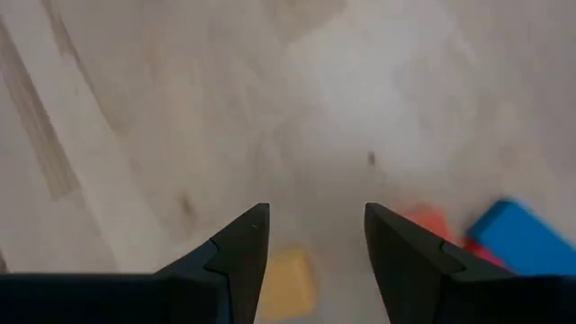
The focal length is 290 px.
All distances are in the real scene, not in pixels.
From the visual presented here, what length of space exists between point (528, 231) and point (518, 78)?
0.085m

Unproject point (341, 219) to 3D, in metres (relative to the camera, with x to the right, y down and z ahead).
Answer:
(0.033, 0.035, 0.184)

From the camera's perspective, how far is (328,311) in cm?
18.5

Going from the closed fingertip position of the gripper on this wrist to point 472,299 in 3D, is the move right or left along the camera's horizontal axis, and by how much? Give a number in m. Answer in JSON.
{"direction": "right", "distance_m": 0.022}

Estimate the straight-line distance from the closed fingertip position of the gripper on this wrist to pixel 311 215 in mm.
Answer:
80

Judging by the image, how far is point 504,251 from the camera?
0.502 feet

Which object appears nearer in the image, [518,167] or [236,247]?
[236,247]

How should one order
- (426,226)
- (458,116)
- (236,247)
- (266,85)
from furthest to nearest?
(266,85) → (458,116) → (426,226) → (236,247)

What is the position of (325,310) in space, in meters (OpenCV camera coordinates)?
(0.023, 0.094, 0.185)

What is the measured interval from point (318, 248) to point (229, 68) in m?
0.134

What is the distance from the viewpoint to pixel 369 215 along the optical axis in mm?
101

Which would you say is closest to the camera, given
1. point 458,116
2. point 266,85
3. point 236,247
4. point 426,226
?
point 236,247

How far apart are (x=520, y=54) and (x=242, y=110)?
16.9 cm

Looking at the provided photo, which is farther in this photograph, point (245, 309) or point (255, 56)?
point (255, 56)

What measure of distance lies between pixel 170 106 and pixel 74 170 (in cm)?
9.5

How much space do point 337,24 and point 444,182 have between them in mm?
117

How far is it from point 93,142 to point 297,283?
0.603 ft

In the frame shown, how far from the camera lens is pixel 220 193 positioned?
0.201 meters

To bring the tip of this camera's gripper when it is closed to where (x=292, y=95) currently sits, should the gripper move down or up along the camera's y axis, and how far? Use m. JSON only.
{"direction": "up", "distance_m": 0.062}

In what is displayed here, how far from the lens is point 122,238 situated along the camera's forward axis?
8.49 inches

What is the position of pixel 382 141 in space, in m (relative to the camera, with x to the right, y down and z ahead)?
(0.057, -0.013, 0.180)

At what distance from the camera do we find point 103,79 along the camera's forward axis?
0.221 m

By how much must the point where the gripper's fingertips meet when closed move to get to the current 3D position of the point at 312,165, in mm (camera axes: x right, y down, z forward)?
(5, -17, 79)

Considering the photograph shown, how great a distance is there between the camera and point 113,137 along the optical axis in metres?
0.218

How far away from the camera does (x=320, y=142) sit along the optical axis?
18.8cm

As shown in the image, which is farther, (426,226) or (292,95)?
(292,95)

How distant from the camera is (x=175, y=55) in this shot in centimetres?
20.9
